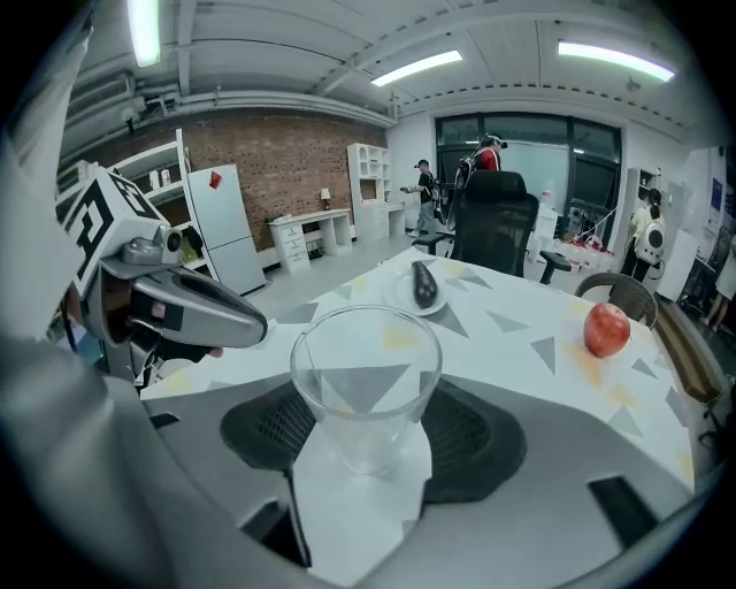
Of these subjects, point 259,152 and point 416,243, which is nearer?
point 416,243

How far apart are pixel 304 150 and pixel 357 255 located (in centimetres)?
199.8

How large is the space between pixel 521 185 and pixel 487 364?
1.05m

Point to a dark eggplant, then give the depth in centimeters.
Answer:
[420,285], 28.5 centimeters

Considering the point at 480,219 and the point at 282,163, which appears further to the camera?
the point at 282,163

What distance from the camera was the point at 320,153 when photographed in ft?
8.28

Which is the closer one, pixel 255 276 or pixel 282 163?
pixel 255 276

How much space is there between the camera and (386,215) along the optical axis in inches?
129.32

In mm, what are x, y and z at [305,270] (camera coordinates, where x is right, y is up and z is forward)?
(-937, 241, 2407)

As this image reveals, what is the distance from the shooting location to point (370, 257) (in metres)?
2.66

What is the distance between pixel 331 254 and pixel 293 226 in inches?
34.05

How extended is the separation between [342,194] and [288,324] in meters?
3.41

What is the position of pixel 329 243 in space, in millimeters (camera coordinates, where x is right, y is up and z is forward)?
(-684, 740, 2811)

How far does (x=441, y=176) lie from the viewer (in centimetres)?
321.6

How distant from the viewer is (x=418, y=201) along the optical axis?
139.00 inches

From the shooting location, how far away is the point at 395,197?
3839 millimetres

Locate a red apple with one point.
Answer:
(606, 327)

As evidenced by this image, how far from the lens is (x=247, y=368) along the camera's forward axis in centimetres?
19.7

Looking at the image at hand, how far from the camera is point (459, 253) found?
101.4cm

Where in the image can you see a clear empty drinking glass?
(366, 374)
